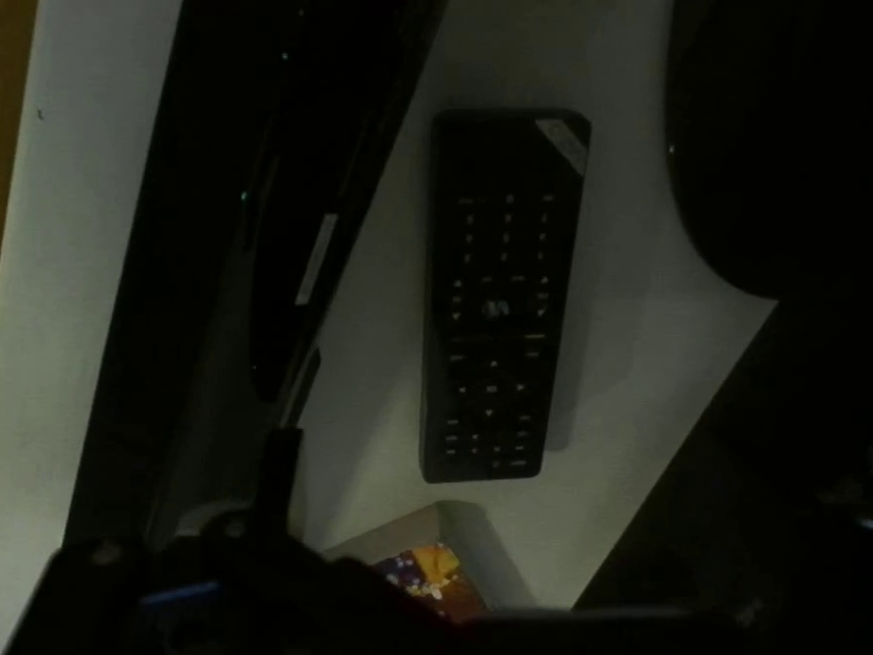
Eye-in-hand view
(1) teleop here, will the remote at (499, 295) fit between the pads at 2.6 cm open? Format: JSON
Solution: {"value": false}
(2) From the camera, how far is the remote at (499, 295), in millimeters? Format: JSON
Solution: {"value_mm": 279}
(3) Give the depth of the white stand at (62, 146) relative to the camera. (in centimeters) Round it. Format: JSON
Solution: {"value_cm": 25}
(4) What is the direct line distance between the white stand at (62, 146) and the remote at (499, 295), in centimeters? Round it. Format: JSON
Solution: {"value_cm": 17}
